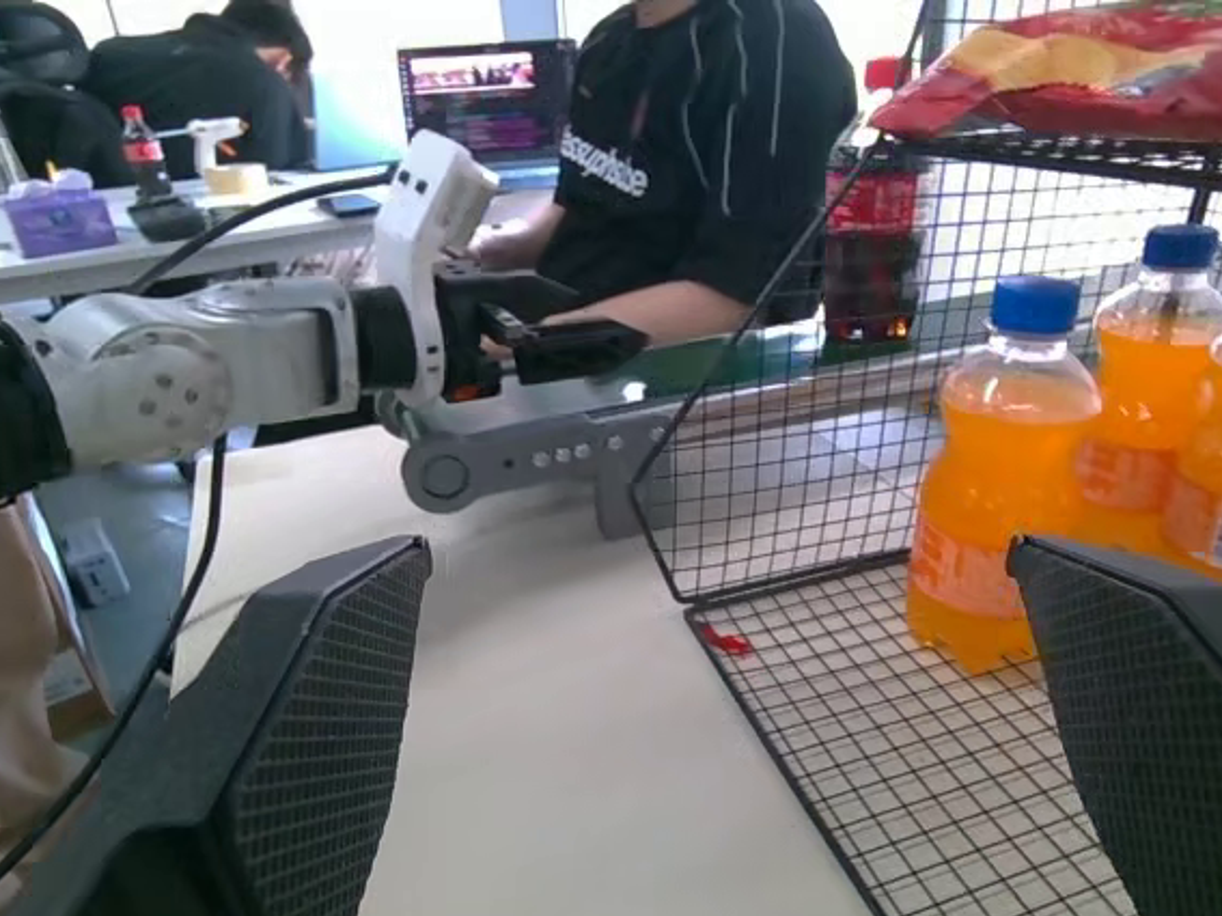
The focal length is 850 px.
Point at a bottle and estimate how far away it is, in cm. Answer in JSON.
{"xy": [1020, 404], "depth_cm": 31.0}
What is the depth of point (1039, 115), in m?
0.236
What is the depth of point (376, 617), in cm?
8.4
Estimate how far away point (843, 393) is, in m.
0.505
